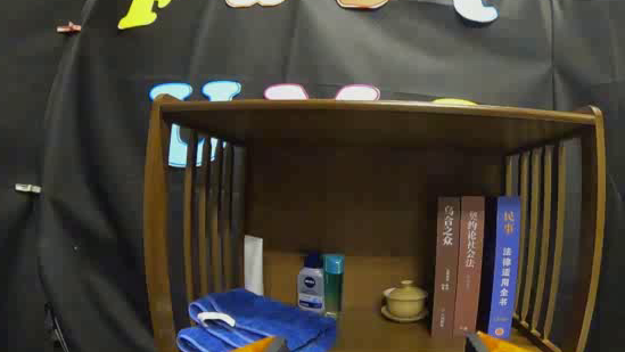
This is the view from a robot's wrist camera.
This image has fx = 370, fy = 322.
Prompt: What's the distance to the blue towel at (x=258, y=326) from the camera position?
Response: The blue towel at (x=258, y=326) sits about 0.47 m away.

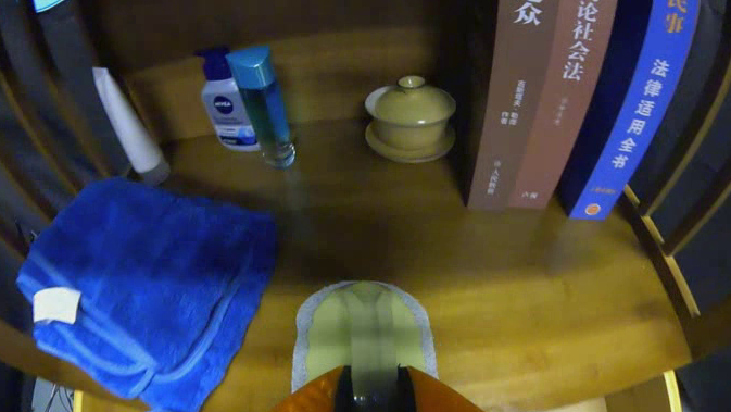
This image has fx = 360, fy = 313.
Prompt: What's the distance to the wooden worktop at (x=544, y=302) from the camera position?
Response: The wooden worktop at (x=544, y=302) sits about 0.23 m away.

